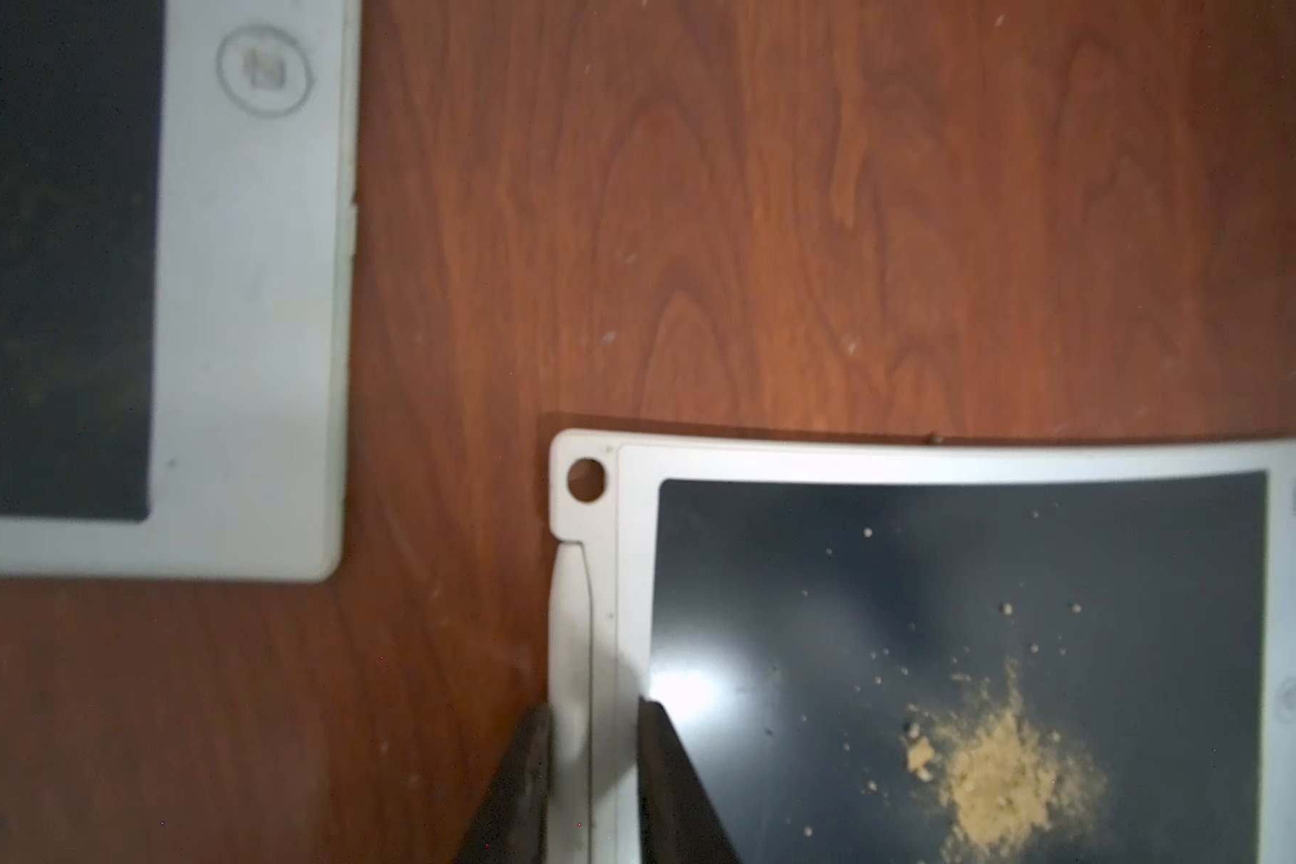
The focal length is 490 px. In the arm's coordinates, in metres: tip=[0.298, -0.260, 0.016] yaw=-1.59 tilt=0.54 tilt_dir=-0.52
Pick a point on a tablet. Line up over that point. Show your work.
Tablet: pixel (960, 652)
Going straight down, the gripper lands at: (594, 717)
Gap right in the image ≈ 0.093 m
Gap up in the image ≈ 0.002 m
Image right, in the arm's axes = (cos(yaw), sin(yaw)) = (cos(-1.59), sin(-1.59)) = (-0.019, -1.000)
Image up, in the arm's axes = (-sin(yaw), cos(yaw)) = (1.000, -0.019)
Move = gap right × image right + gap up × image up = 0.093 × (-0.019, -1.000) + 0.002 × (1.000, -0.019) = (0.000, -0.093) m
New position = tip + move = (0.298, -0.260) + (0.000, -0.093) = (0.298, -0.353) m
Distance to move = √(0.000² + (-0.093)²) = 0.093 m
Lined up before the move (within 0.02 m)? 0.093 ≥ 0.02, so no
